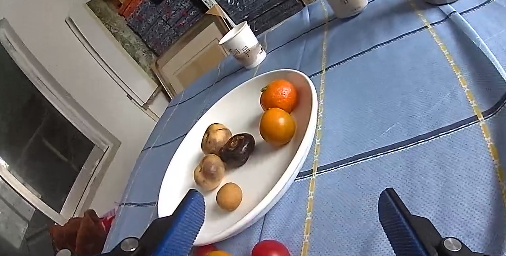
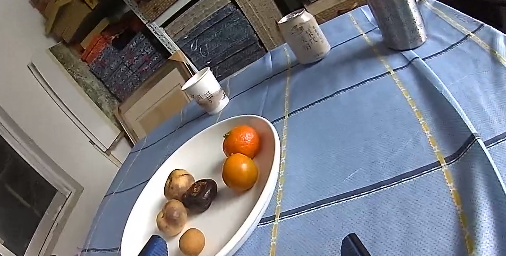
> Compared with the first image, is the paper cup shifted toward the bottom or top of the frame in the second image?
bottom
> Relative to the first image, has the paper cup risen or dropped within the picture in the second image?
dropped
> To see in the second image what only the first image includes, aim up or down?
down
